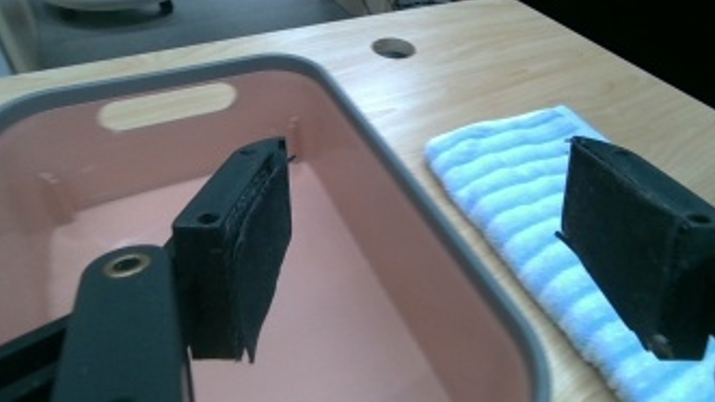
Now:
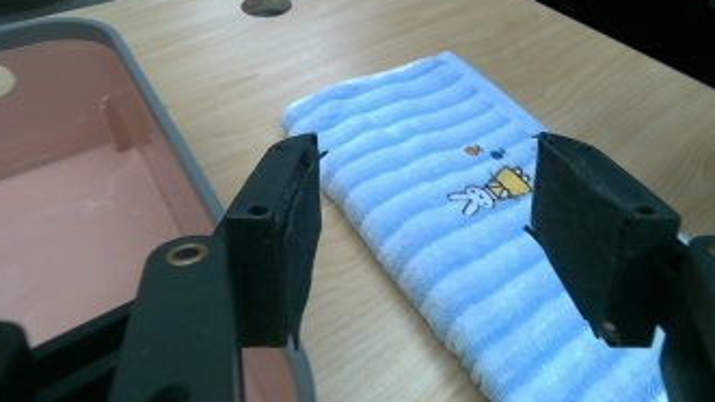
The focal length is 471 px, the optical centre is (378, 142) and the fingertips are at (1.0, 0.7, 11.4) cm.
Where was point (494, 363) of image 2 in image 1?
[631, 373]
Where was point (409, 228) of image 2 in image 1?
[548, 253]
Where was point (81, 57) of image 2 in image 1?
[288, 84]
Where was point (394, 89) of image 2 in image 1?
[519, 134]
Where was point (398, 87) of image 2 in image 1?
[522, 133]
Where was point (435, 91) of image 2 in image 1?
[554, 139]
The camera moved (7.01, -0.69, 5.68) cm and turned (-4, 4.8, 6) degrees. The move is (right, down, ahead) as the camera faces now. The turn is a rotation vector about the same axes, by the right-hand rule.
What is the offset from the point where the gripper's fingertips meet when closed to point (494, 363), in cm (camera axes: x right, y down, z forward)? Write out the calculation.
In image 1: (631, 373)
Lens distortion: small
Without the rotation = (631, 373) rotated by (4, -4.8, -6) degrees = (595, 302)
Shift in x = 595 - 494 = 101 px
Pixels from centre = 595 - 378 = 217 px
Depth = (focal length * move right - pixels from centre * move ahead) / shift = (471 * 7.01 - 217 * 5.68) / 101 = (3301.71 - 1232.56) / 101 = 2069.15 / 101 = 20.5 cm
Right of the camera = (x - centre x) * depth / focal length = (494 - 378) * 20.5 / 471 = 5.0 cm
Down from the camera = (y - centre y) * depth / focal length = (363 - 142) * 20.5 / 471 = 9.6 cm
Offset = (right, down, depth) - fingertips = (5.0, 9.6, 20.5) - (1.0, 0.7, 11.4) = (4.0, 8.9, 9.1) cm
Between the fingers? no
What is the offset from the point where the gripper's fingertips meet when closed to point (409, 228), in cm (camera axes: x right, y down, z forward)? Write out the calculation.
In image 1: (548, 253)
Lens distortion: small
Without the rotation = (548, 253) rotated by (4, -4.8, -6) degrees = (511, 201)
Shift in x = 511 - 409 = 102 px
Pixels from centre = 511 - 378 = 133 px
Depth = (focal length * move right - pixels from centre * move ahead) / shift = (471 * 7.01 - 133 * 5.68) / 102 = (3301.71 - 755.44) / 102 = 2546.27 / 102 = 25.0 cm
Right of the camera = (x - centre x) * depth / focal length = (409 - 378) * 25.0 / 471 = 1.6 cm
Down from the camera = (y - centre y) * depth / focal length = (228 - 142) * 25.0 / 471 = 4.6 cm
Offset = (right, down, depth) - fingertips = (1.6, 4.6, 25.0) - (1.0, 0.7, 11.4) = (0.6, 3.9, 13.6) cm
Between the fingers? no
